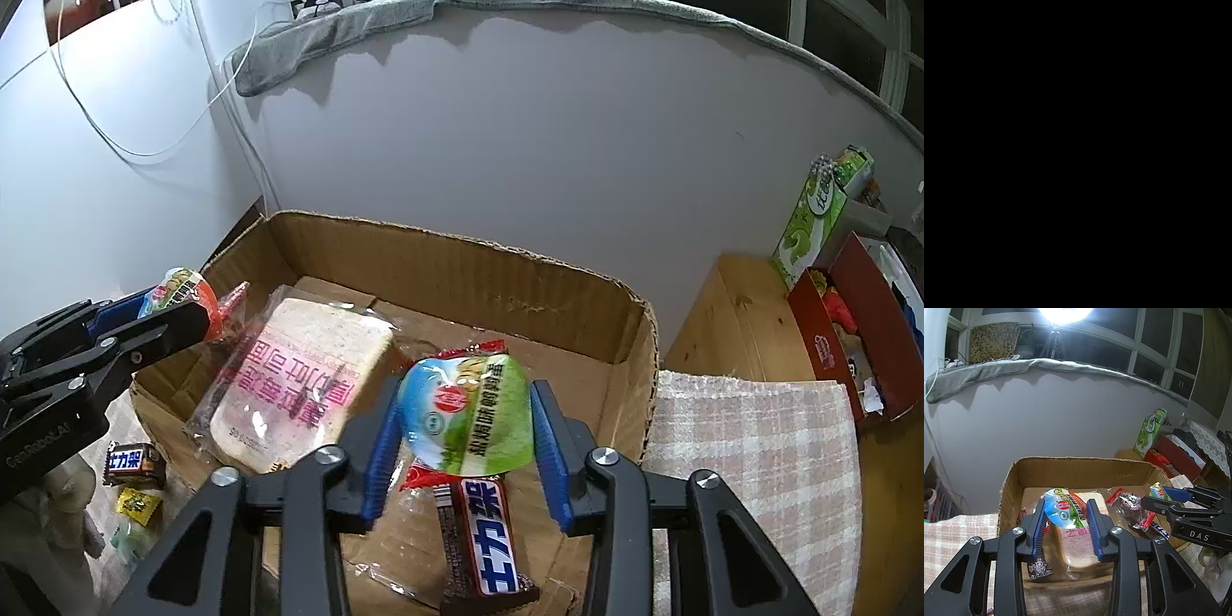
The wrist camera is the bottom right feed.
(1) Identify the one closer to the camera: the spot at (1110, 405) or the green-and-blue snack pouch at (1064, 509).
Solution: Going with the green-and-blue snack pouch at (1064, 509).
(2) the depth at the spot at (1017, 448)?
Solution: About 22.6 inches.
(3) depth of the spot at (969, 358)
Solution: The spot at (969, 358) sits about 24.2 inches away.
(4) What distance is the spot at (1155, 438) from the camera at?
Solution: It's roughly 29.4 inches from the lens.
